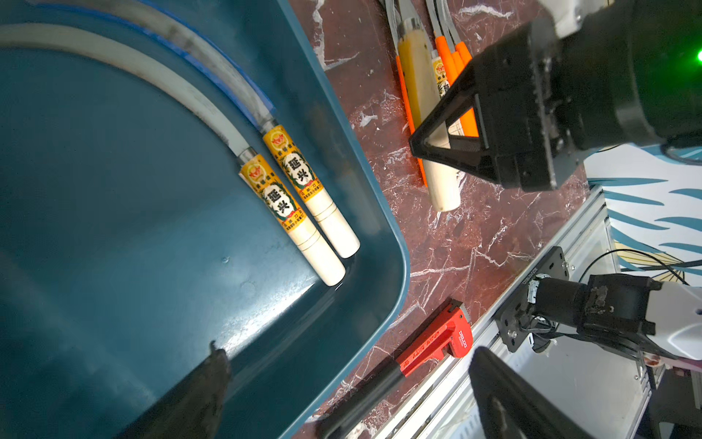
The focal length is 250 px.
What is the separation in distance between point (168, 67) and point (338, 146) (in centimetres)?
14.0

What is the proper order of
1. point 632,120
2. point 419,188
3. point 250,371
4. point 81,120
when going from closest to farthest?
point 632,120, point 81,120, point 250,371, point 419,188

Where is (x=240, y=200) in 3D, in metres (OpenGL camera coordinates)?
(-0.093, 0.015, -0.210)

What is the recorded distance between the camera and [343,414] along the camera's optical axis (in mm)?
251

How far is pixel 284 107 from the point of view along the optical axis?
8.48 inches

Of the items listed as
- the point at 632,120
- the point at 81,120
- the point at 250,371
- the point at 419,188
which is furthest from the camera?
the point at 419,188

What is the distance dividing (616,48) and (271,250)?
233 millimetres

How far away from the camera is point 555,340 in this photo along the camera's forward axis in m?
0.445

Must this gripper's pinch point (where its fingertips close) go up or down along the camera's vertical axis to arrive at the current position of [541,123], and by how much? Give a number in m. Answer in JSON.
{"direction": "up", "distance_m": 0.087}

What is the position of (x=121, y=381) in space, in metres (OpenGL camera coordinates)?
(-0.164, -0.110, -0.176)

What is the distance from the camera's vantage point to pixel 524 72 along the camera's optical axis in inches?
3.88

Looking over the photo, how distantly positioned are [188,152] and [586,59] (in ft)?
0.799

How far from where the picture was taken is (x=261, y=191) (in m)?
0.202

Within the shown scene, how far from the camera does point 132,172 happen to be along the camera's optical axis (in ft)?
0.587

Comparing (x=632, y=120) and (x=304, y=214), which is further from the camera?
(x=304, y=214)

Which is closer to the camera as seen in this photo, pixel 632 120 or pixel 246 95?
pixel 632 120

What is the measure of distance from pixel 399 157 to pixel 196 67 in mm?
210

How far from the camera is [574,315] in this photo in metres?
0.344

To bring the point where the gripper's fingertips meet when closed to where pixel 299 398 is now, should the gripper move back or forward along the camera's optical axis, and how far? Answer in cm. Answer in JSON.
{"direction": "forward", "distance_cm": 8.4}

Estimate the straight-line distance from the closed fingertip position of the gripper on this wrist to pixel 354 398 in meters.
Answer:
0.213

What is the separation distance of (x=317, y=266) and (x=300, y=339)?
0.063 metres

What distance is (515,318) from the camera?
1.251 ft

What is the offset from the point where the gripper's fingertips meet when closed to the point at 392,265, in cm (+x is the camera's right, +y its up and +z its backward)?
(3.8, 1.1, -12.3)

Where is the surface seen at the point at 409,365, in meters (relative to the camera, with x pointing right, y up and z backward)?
(0.070, -0.161, -0.287)

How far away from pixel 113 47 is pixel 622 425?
1.066 meters

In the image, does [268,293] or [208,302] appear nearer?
[208,302]

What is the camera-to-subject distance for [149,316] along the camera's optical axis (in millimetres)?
184
